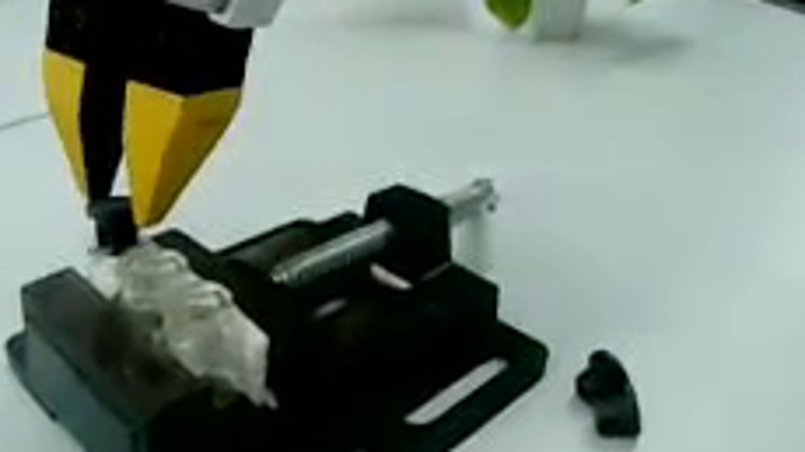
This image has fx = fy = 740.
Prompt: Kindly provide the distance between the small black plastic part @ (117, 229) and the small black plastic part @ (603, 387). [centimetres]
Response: approx 16.8 cm

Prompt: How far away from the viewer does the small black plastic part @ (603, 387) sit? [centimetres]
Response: It's 24.6 cm away.

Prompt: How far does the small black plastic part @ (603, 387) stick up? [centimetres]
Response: Its top is 1.5 cm up.

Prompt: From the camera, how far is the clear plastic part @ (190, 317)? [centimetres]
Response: Roughly 19.9 cm.

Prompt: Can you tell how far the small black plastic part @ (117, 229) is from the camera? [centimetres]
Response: It's about 21.1 cm away.

